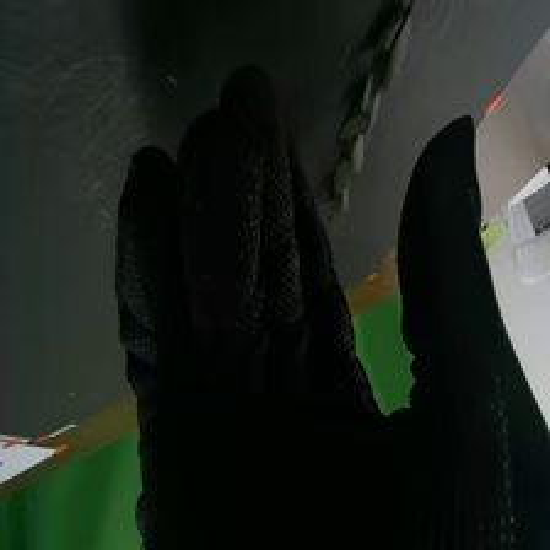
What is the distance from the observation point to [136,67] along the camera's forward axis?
105 mm

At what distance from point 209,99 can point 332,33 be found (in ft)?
0.19

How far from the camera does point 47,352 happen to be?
7.96 inches

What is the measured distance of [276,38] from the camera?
118mm

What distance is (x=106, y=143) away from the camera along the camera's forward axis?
11.9cm

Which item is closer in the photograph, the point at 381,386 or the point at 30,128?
the point at 30,128

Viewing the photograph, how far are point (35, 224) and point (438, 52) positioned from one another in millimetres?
219

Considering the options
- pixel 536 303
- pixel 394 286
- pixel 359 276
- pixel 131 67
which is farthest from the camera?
pixel 536 303

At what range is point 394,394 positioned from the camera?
1324 mm

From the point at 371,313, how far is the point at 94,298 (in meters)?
1.36

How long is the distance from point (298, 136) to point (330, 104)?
20 millimetres

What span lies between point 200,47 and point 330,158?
0.10 m

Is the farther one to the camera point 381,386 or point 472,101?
point 381,386

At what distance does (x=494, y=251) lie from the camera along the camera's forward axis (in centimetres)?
264.2

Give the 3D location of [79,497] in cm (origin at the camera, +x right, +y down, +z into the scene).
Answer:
(-80.1, 51.0, 111.2)

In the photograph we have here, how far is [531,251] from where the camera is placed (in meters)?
1.89

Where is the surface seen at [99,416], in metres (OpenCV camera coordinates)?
(-0.211, 0.095, 0.326)

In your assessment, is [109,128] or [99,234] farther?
[99,234]

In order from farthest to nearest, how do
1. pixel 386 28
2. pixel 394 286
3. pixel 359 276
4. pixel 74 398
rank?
pixel 394 286
pixel 359 276
pixel 74 398
pixel 386 28

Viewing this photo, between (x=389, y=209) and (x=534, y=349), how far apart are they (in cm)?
321.3

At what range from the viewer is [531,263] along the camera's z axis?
6.229 ft

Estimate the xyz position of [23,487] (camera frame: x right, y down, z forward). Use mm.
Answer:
(-355, 168, 385)

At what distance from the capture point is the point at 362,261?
338 millimetres
